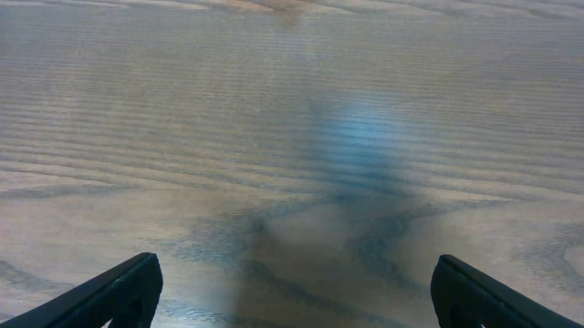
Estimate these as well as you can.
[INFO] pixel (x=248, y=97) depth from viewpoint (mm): 233
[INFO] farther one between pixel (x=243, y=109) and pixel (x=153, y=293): pixel (x=243, y=109)
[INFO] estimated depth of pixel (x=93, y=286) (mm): 69
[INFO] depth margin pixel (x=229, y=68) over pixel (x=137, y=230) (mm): 56
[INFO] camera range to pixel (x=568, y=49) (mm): 252
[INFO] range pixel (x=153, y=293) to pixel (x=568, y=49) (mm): 350
